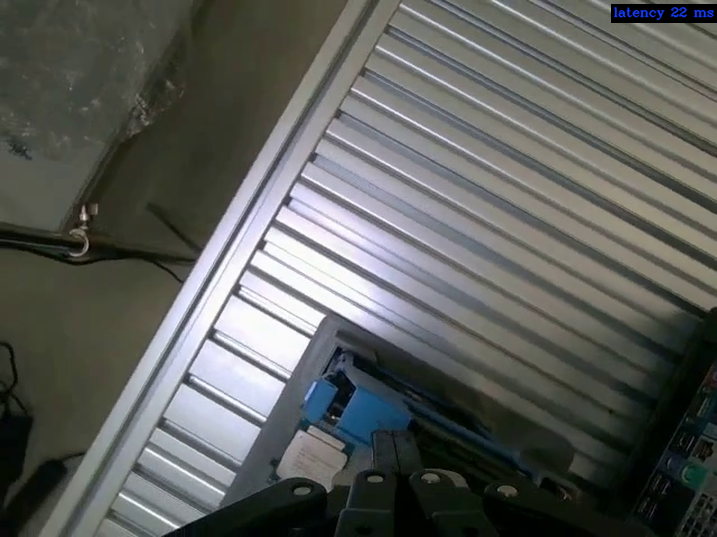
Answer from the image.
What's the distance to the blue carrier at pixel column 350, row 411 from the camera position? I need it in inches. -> 7.0 inches
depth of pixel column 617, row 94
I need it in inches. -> 13.6 inches
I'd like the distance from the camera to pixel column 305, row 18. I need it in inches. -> 48.7 inches
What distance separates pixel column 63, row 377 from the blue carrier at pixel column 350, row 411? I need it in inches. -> 51.4 inches
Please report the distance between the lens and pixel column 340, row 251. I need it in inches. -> 13.5 inches
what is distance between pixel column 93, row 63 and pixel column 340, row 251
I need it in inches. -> 39.1 inches
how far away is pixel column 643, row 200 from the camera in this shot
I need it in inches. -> 13.3 inches
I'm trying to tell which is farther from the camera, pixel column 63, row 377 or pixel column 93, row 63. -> pixel column 63, row 377
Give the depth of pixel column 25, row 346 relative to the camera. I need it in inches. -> 47.0 inches
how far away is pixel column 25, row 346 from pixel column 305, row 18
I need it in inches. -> 47.1 inches
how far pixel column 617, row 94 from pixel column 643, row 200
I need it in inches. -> 3.4 inches
